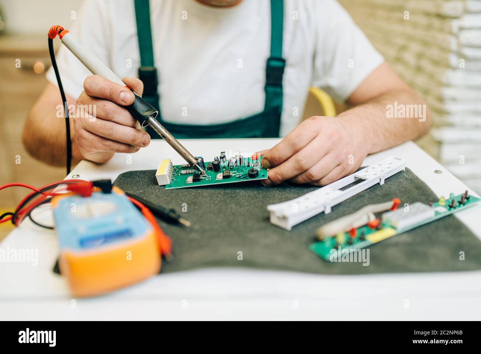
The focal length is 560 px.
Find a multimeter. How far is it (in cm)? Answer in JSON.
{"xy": [104, 242], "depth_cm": 43.1}
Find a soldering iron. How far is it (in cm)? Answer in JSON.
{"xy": [138, 103], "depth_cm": 57.6}
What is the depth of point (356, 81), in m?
0.85
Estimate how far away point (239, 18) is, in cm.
81.9
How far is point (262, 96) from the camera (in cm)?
84.0
